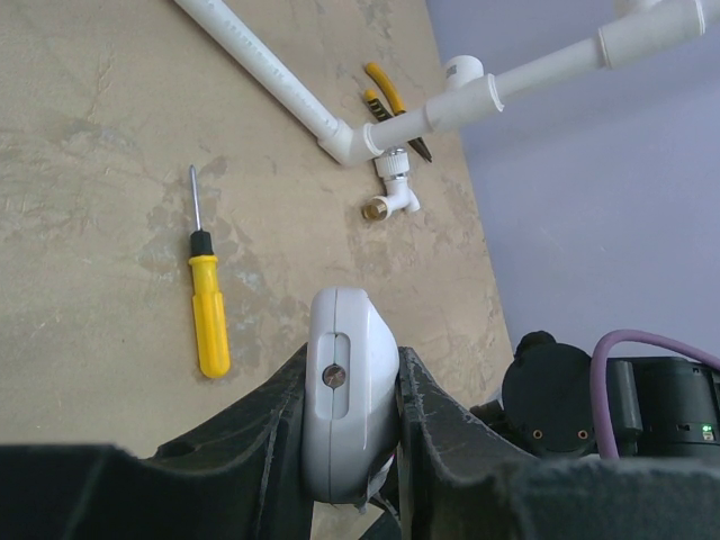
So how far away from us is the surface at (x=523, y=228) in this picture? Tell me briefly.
Roughly 32.9 inches.

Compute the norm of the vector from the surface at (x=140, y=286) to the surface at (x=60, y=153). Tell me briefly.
Roughly 3.4 inches.

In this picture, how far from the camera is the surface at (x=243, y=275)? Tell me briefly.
Maybe 14.8 inches.

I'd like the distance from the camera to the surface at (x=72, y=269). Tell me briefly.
Depth: 10.9 inches.

